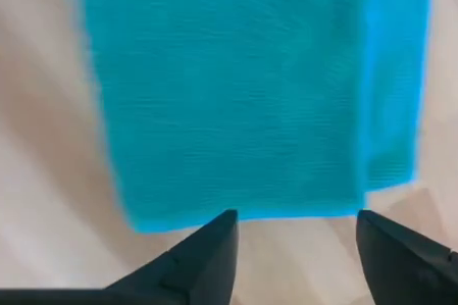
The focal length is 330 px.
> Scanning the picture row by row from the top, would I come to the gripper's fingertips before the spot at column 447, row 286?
yes
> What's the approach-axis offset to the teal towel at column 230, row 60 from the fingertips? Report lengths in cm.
6.5
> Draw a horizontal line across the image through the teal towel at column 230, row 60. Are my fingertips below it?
yes
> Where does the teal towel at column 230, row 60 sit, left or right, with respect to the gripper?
left
